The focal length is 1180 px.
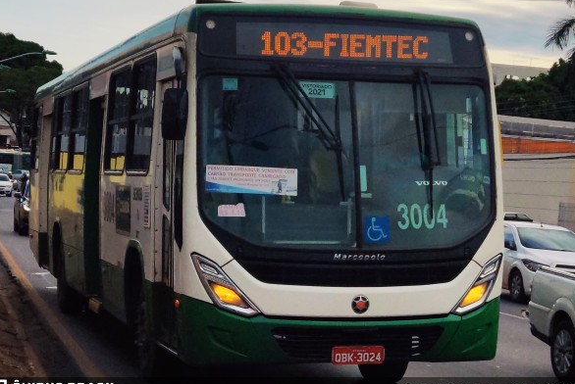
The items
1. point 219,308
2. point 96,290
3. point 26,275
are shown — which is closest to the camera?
point 219,308

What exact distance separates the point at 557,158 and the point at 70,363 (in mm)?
36934

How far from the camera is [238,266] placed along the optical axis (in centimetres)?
843

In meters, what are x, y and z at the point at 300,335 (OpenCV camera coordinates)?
(0.10, 1.04, 8.49)

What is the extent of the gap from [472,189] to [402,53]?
1.18 metres

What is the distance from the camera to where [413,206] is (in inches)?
346

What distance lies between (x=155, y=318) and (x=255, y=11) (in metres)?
2.68

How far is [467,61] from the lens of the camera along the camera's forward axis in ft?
30.1

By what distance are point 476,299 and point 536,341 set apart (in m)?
6.84

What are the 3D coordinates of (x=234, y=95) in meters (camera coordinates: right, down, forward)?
(-0.40, -0.72, 8.76)

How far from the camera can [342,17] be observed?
909 centimetres

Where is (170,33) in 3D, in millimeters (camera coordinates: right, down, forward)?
(-949, -1282, 9519)

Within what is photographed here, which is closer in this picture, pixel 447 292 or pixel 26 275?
pixel 447 292

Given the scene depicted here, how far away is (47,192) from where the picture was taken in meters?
17.1

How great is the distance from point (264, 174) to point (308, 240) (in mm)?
582

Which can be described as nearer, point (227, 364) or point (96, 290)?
point (227, 364)

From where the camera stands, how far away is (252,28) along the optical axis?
29.3 feet

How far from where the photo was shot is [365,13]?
9.14 metres

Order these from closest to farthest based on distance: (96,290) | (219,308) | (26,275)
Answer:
(219,308) < (96,290) < (26,275)

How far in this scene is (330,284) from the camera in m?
8.51

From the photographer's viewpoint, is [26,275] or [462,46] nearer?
[462,46]

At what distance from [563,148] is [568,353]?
135ft

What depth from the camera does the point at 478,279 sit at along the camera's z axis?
8.89 m
